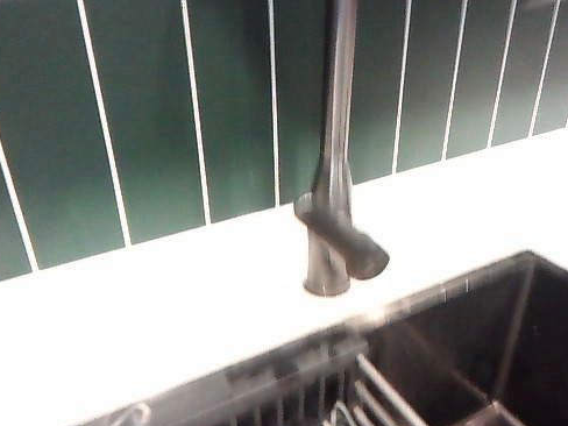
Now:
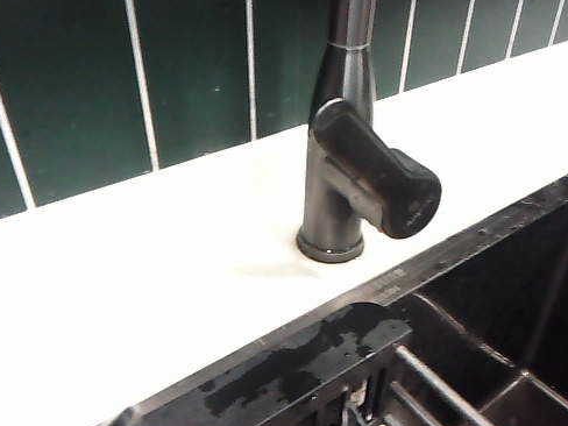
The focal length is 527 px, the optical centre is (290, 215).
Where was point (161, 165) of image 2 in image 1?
[212, 221]
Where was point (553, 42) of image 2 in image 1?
[532, 133]
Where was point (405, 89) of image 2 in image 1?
[397, 171]
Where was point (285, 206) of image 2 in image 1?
[299, 254]
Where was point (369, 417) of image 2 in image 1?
[342, 405]
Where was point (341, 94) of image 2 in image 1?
[328, 185]
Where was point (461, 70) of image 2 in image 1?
[446, 157]
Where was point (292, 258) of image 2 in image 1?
[297, 292]
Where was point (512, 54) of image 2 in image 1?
[493, 144]
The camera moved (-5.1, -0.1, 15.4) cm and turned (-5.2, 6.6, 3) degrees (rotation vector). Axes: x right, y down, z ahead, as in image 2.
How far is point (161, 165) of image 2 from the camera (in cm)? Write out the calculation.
Match in image 1: (212, 221)
Lens distortion: small
Corrected for the turn = (212, 221) rotated by (5.2, -6.6, -3) degrees = (147, 178)
Parallax in x = 147 − 161 = -14 px
Pixels from centre = 147 − 290 = -143 px
Depth = (focal length × move right − pixels from centre × move ahead) / parallax = (527 × (-5.1) − (-143) × 15.4) / (-14) = (-2687.7 − (-2202.2)) / (-14) = -485.5 / (-14) = 34.7 cm
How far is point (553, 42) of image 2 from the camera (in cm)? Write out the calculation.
Match in image 1: (532, 133)
Lens distortion: small
Corrected for the turn = (532, 133) rotated by (5.2, -6.6, -3) degrees = (460, 77)
Parallax in x = 460 − 553 = -93 px
Pixels from centre = 460 − 290 = 170 px
Depth = (focal length × move right − pixels from centre × move ahead) / parallax = (527 × (-5.1) − 170 × 15.4) / (-93) = (-2687.7 − 2618) / (-93) = -5305.7 / (-93) = 57.1 cm
